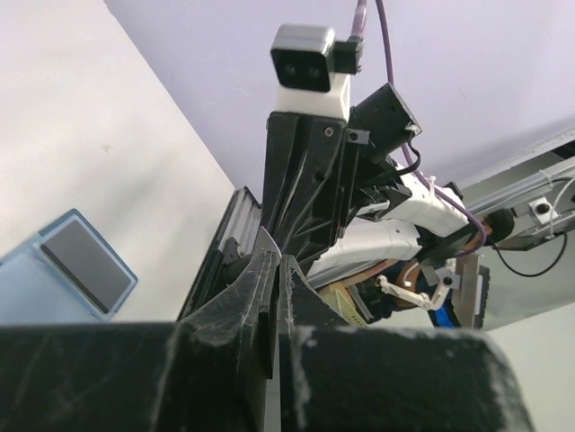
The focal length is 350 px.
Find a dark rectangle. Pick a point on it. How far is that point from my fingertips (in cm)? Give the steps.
Where the fingertips would meet: pixel (280, 257), depth: about 15.0 cm
Dark rectangle: pixel (73, 249), depth: about 33.1 cm
Forward = object depth - fingertip depth = 33.1 - 15.0 = 18.1 cm
Right of the fingertips: about -20.3 cm
Down from the fingertips: about 1.3 cm
Total distance = sqrt(forward^2 + right^2 + down^2) = sqrt(18.1^2 + (-20.3)^2 + 1.3^2) = 27.2 cm
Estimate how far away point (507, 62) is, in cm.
71.6
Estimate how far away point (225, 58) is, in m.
0.687
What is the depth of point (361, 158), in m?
0.364
